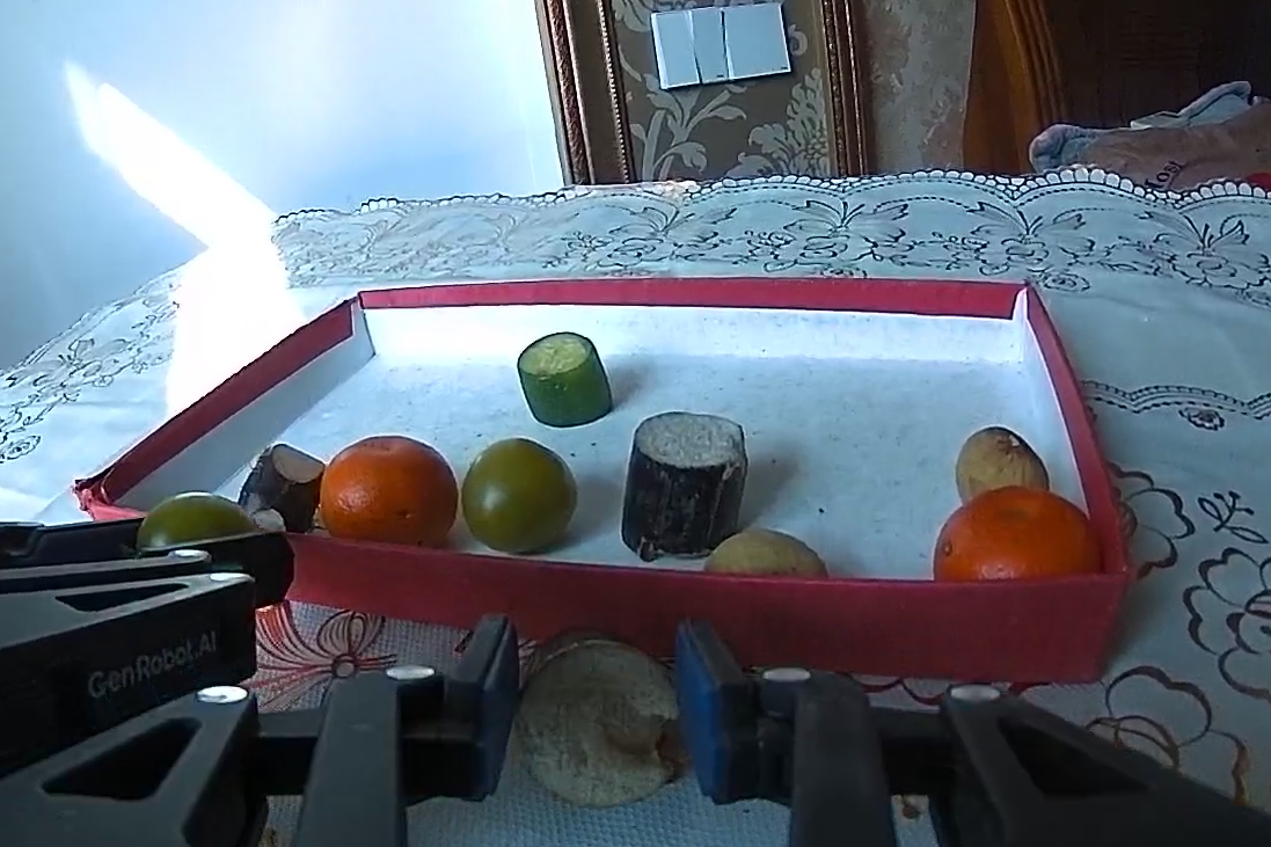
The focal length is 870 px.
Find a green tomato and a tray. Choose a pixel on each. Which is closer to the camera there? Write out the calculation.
Green tomato: at (519, 489), depth: about 25.0 cm
Tray: at (854, 385), depth: about 32.5 cm
Depths: 25.0 < 32.5
Closer to the camera: green tomato
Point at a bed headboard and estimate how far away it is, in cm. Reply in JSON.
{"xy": [1112, 8], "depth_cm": 106.0}
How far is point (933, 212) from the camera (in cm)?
52.1
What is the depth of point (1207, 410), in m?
0.27
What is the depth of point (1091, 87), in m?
1.05
